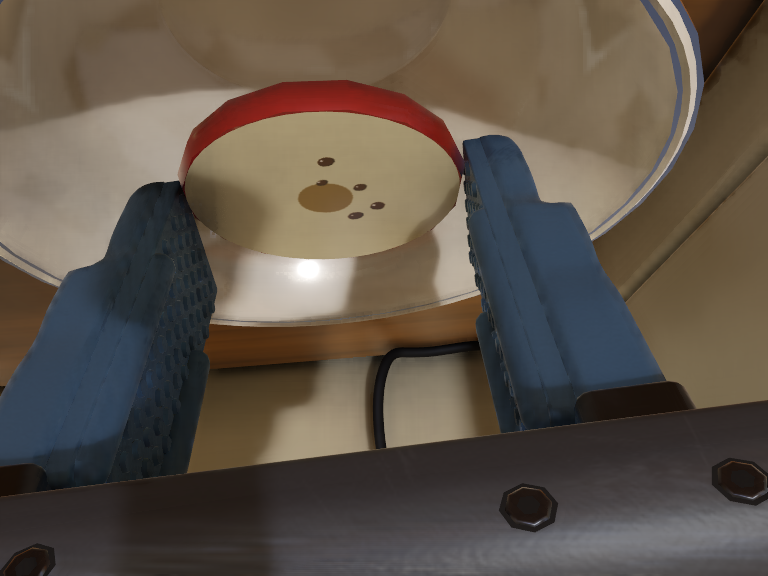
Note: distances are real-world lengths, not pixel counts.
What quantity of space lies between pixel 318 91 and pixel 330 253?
5.3 centimetres

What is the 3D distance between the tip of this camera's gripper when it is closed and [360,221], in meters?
0.006

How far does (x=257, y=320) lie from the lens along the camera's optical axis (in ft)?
0.69

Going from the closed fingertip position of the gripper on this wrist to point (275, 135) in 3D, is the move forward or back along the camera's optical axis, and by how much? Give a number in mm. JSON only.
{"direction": "back", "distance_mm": 29}

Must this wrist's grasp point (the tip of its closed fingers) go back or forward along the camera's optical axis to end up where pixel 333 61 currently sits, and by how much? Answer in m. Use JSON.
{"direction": "forward", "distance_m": 0.040}

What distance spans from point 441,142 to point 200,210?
50mm

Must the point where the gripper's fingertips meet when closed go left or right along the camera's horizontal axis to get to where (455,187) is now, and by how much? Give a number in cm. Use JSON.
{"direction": "right", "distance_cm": 2.5}

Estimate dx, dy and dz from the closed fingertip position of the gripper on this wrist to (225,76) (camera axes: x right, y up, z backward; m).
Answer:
(-0.031, 0.042, -0.040)

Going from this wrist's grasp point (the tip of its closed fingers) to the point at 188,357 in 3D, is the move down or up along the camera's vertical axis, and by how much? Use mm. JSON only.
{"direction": "down", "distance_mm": 27}

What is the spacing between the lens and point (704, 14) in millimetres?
202

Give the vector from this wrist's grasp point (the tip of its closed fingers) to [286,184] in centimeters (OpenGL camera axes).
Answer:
(-0.8, 0.5, 1.5)

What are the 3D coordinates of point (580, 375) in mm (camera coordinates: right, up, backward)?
(23, -10, -85)

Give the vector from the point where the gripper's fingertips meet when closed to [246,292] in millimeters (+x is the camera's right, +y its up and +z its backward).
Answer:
(-29, -16, -58)

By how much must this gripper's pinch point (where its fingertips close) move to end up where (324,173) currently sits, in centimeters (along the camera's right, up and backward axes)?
(0.0, 0.7, 1.8)

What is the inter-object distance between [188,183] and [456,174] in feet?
0.17

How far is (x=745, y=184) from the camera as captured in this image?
0.20m

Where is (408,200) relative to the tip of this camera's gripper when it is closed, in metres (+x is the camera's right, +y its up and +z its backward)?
(0.016, 0.003, 0.006)

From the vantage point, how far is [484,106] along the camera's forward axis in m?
0.20

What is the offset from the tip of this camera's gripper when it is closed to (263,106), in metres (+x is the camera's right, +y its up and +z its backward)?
(-0.009, 0.015, 0.033)

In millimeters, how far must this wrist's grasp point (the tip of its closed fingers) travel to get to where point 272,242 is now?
16
